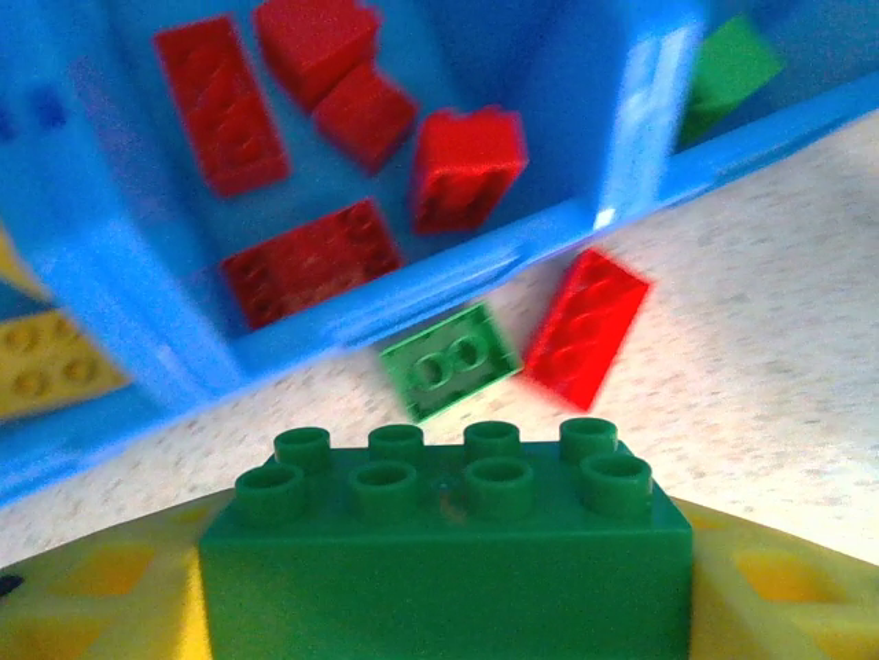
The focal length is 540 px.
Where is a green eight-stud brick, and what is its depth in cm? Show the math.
Location: (442, 543)
Edges: (201, 539), (691, 539)
Apparent span = 691 - 201 = 490 px
Physical span ≈ 6.1 cm
Depth = focal length * physical span / apparent span = 540 * 6.1 / 490 = 6.7 cm
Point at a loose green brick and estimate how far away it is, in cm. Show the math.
Location: (449, 360)
Edges: (398, 388), (499, 332)
Apparent span = sqrt((499 - 398)^2 + (388 - 332)^2) = 115 px
Physical span ≈ 4.6 cm
Depth = focal length * physical span / apparent span = 540 * 4.6 / 115 = 21.6 cm
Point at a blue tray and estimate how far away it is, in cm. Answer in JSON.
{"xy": [412, 292], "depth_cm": 17.6}
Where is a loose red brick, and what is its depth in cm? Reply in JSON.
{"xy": [587, 327], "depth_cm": 22.1}
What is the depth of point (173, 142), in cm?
21.8
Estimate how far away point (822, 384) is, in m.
0.26
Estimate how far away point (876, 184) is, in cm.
27.8
